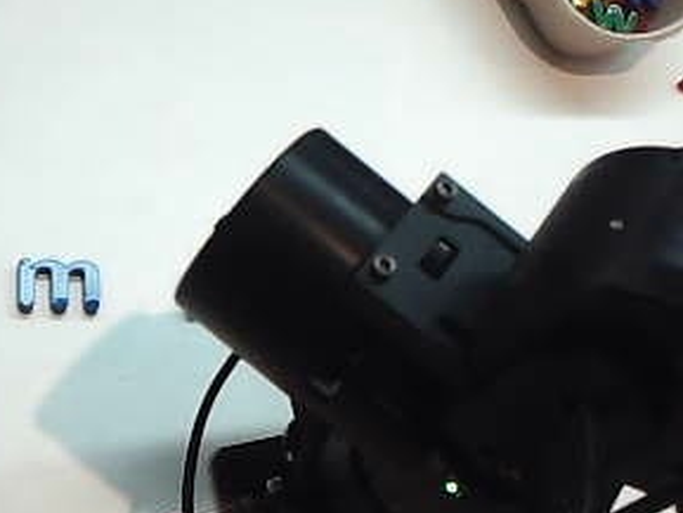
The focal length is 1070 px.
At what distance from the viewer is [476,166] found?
0.578m

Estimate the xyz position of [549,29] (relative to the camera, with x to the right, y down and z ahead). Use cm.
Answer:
(12.2, -13.3, 62.4)

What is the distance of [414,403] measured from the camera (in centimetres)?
25.5

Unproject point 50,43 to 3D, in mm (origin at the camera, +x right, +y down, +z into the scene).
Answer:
(-139, -102, 517)

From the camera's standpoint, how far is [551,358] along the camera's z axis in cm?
22.0

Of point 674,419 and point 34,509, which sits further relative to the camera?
point 34,509

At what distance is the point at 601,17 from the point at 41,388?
0.389 m

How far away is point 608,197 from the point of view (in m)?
0.230

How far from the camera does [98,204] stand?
1.599ft

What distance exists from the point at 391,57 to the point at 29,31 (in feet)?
0.627

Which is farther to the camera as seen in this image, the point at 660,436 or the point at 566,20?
the point at 566,20

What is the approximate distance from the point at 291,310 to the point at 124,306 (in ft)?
0.744

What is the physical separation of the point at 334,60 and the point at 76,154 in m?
0.154

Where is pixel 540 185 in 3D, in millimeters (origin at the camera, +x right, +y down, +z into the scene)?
(109, -39, 588)

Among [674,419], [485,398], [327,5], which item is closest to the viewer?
[674,419]

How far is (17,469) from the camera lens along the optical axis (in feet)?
1.388

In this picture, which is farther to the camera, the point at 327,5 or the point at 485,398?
the point at 327,5

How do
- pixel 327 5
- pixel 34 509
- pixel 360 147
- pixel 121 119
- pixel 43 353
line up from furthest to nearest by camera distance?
pixel 327 5, pixel 360 147, pixel 121 119, pixel 43 353, pixel 34 509

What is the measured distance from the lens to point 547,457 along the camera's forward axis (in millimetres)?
230

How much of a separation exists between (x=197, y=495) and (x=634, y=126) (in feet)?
1.146

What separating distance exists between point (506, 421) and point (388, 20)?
1.340ft

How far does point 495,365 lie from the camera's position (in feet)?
0.767

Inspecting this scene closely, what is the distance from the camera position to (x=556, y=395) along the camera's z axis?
0.726 feet
